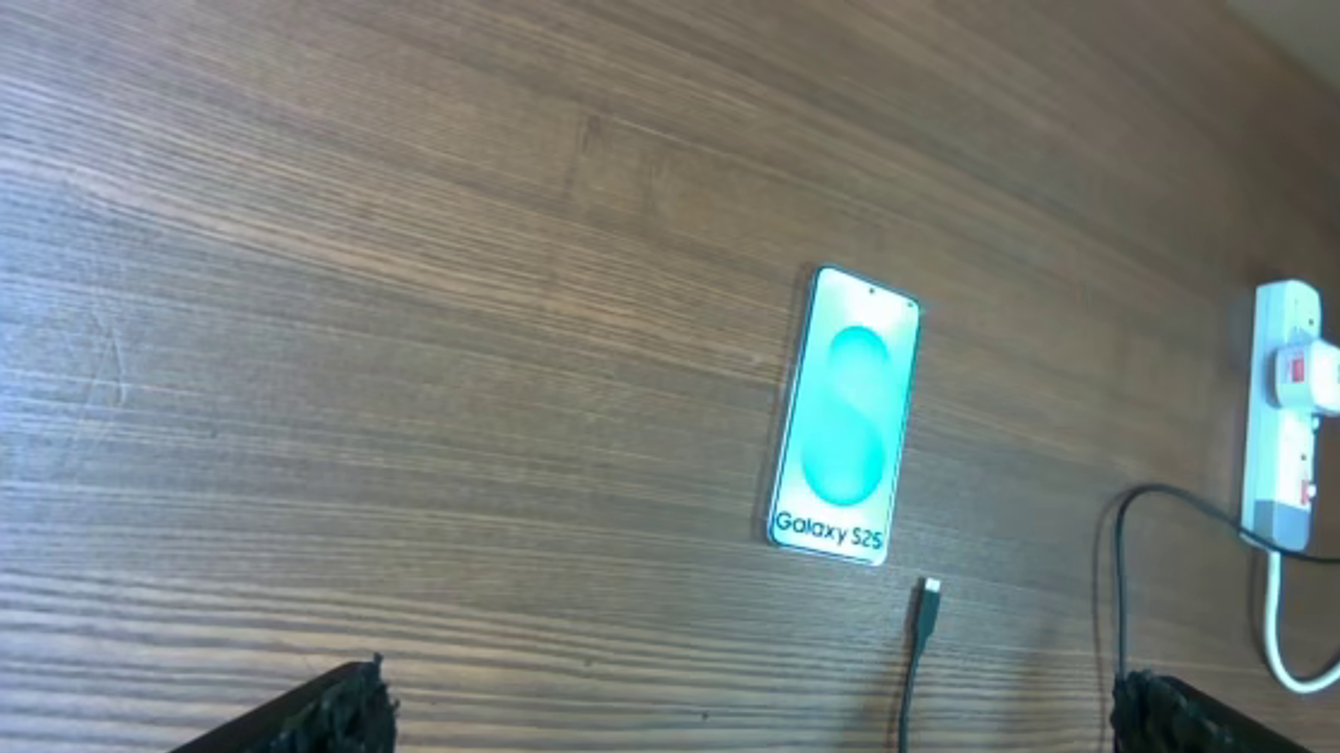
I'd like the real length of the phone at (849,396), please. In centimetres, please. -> 14.3cm
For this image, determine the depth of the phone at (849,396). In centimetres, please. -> 40.4cm
